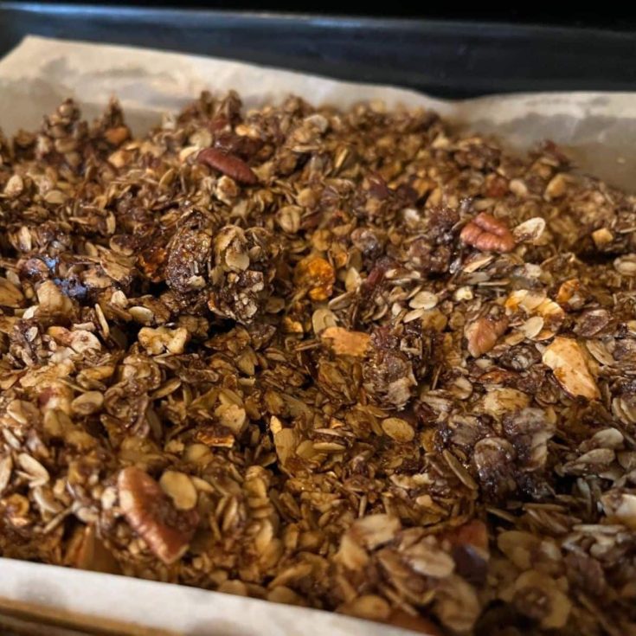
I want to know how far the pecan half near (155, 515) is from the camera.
0.258 m from the camera.
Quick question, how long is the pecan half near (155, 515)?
Somewhere around 0.026 m.
